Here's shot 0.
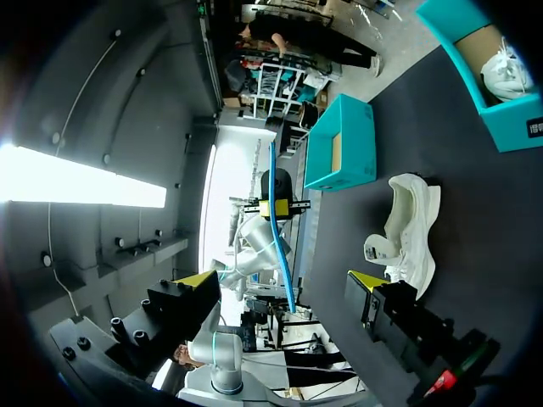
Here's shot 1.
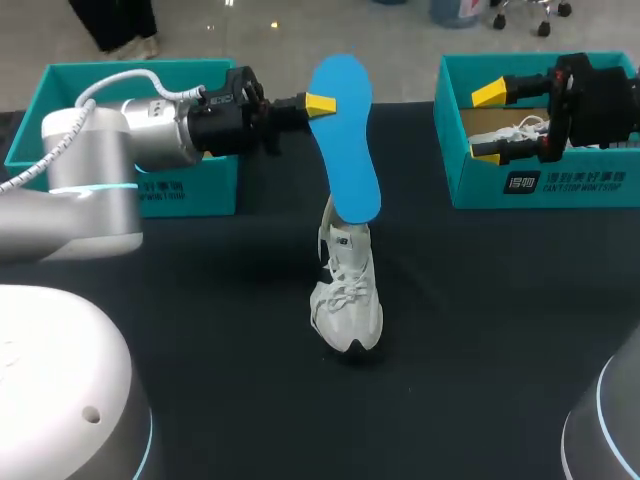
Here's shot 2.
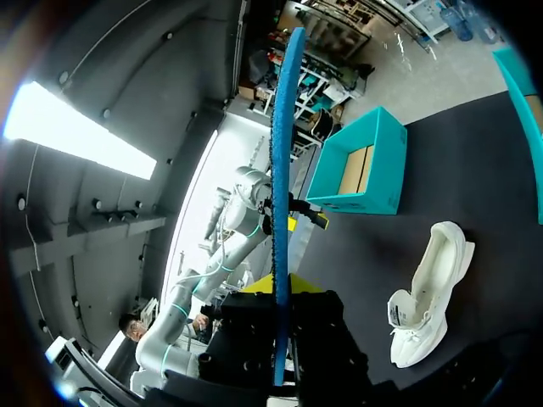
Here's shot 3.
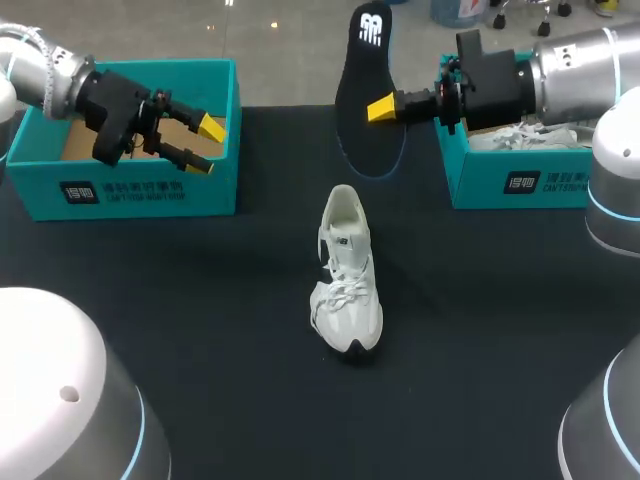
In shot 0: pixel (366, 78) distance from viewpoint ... 5.5 feet.
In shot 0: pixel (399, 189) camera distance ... 1.0 feet.
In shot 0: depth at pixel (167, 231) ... 13.1 feet.
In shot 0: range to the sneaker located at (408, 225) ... 0.9 feet.
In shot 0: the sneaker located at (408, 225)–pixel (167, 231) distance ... 16.4 feet.
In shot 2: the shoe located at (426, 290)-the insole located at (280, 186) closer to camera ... The insole.
